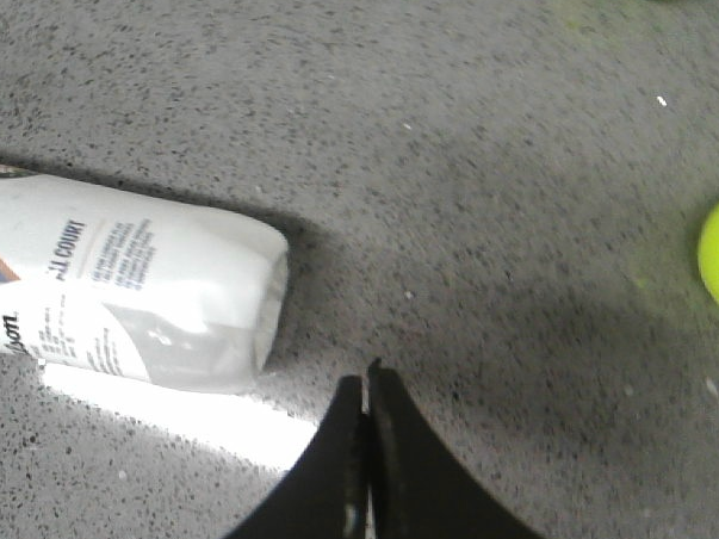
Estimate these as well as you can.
1. What is the true 3D distance from point (273, 45) to point (283, 482)? Measure in centimeters.
Approximately 25.2 centimeters
2. What is the true 3D distance from point (247, 323) to point (212, 74)? Measure in centimeters.
Approximately 14.1 centimeters
3. What is the true 3D distance from point (444, 134) to point (431, 371)? Measure in centimeters.
Approximately 11.4 centimeters
4. I need to know if point (212, 74) is closer than 40 centimeters to the camera.
Yep
5. depth from camera for point (247, 323)
Measure in centimeters.
Approximately 21.0 centimeters
6. What is the depth value of point (444, 134)? Measure in centimeters.
Approximately 28.5 centimeters
7. the camera and point (431, 371) less than 13 centimeters apart?
Nope
